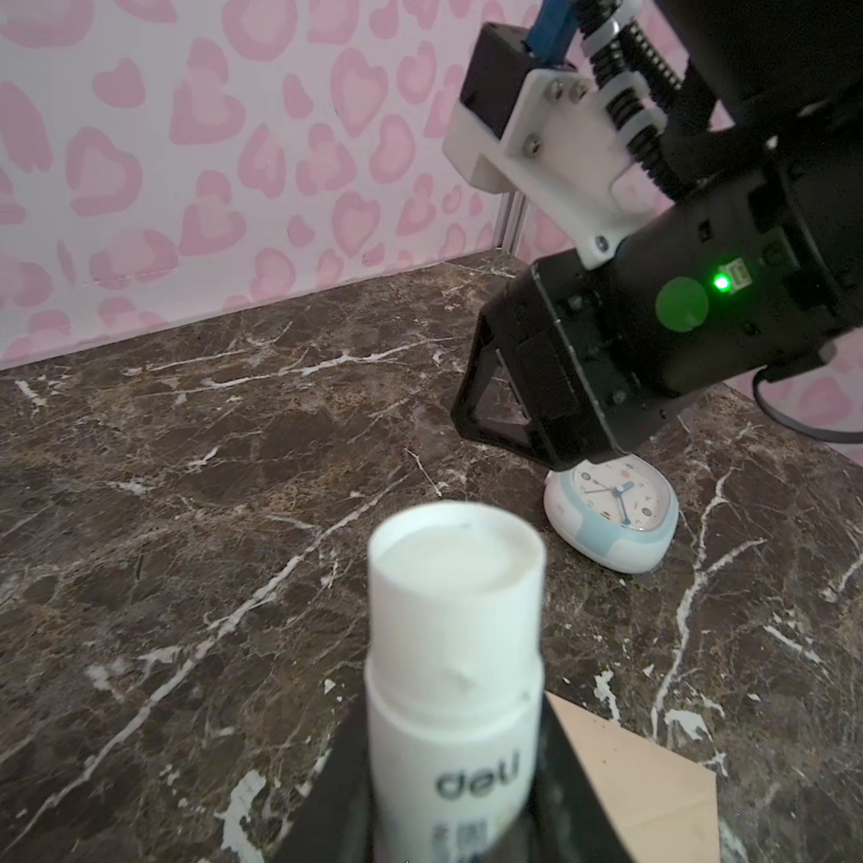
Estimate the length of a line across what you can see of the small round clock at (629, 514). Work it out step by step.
Physical size ≈ 9.8 cm
Edge pixels: (552, 524), (677, 509)
Size in pixels = sqrt((677 - 552)^2 + (524 - 509)^2) = 126 px
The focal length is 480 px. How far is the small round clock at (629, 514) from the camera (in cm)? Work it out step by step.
Distance = focal length * physical size / size in pixels = 480 * 9.8 / 126 = 37.3 cm
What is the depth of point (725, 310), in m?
0.136
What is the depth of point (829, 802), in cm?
27.7
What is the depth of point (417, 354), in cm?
52.0
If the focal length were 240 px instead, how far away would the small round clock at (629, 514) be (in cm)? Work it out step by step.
Distance = focal length * physical size / size in pixels = 240 * 9.8 / 126 = 18.7 cm
